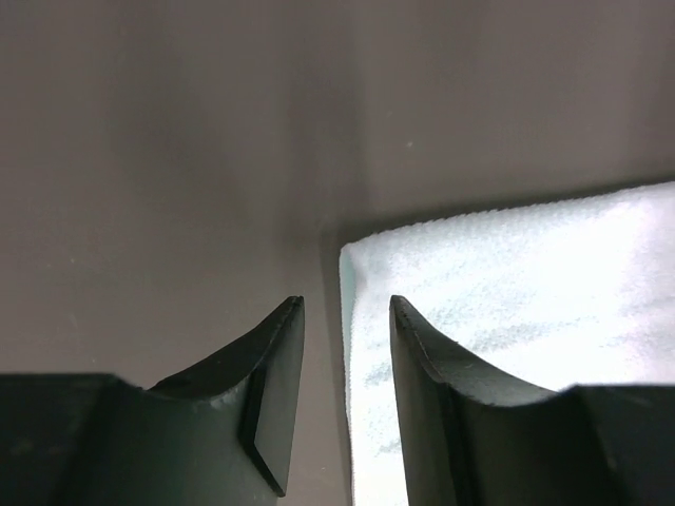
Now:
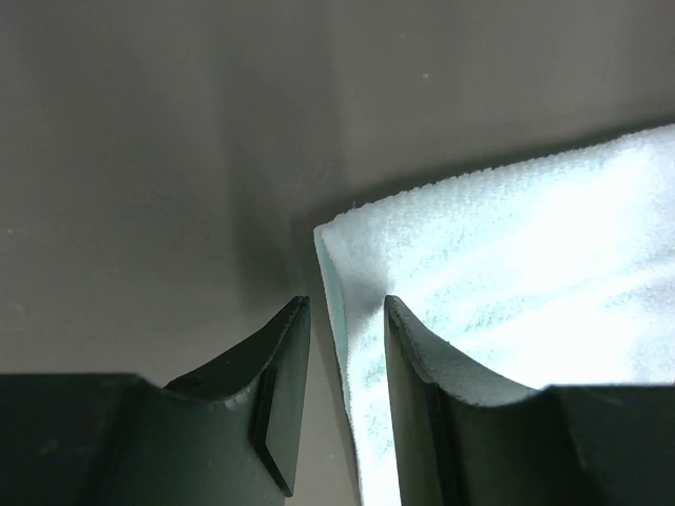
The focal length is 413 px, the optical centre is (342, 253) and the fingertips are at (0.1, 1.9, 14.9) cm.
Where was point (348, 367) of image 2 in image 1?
[350, 368]
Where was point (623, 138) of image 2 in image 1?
[620, 192]
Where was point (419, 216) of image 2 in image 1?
[430, 243]
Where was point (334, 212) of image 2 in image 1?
[360, 235]
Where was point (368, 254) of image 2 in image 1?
[383, 269]
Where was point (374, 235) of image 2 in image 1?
[391, 254]
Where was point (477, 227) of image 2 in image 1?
[479, 257]
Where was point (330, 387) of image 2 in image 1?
[334, 390]
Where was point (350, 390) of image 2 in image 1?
[350, 391]
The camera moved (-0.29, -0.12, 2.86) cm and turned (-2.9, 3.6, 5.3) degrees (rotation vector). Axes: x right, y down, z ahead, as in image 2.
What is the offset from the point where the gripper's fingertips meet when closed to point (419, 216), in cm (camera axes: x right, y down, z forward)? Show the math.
Match in image 1: (430, 243)
Lens distortion: small
With the camera's turn undone = (430, 243) rotated by (2.9, -3.6, -5.3) degrees = (401, 215)
Disparity in x = 401 − 419 = -18 px
Pixels from centre = 401 − 342 = 59 px
Depth = (focal length × move right − pixels from centre × move ahead) ÷ disparity = (413 × (-0.29) − 59 × 2.86) ÷ (-18) = (-119.77 − 168.74) ÷ (-18) = -288.51 ÷ (-18) = 16.0 cm
Right of the camera = (x − centre x) × depth ÷ focal length = (419 − 342) × 16.0 ÷ 413 = 3.0 cm
Down from the camera = (y − centre y) × depth ÷ focal length = (216 − 253) × 16.0 ÷ 413 = -1.4 cm
Offset = (right, down, depth) − fingertips = (3.0, -1.4, 16.0) − (0.1, 1.9, 14.9) = (2.9, -3.3, 1.1) cm
Is that point where the fingertips would close? no
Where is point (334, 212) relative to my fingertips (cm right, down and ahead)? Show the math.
Match in image 1: (360, 235)
Lens distortion: small
With the camera's turn undone = (360, 235) rotated by (2.9, -3.6, -5.3) degrees = (331, 214)
Disparity in x = 331 − 334 = -3 px, too small to triangulate
Depth ≈ 15.2 cm
Right of the camera = (x − centre x) × depth ÷ focal length = (334 − 342) × 15.2 ÷ 413 = -0.3 cm
Down from the camera = (y − centre y) × depth ÷ focal length = (212 − 253) × 15.2 ÷ 413 = -1.5 cm
Offset = (right, down, depth) − fingertips = (-0.3, -1.5, 15.2) − (0.1, 1.9, 14.9) = (-0.4, -3.4, 0.3) cm
Is that point where the fingertips would close? no
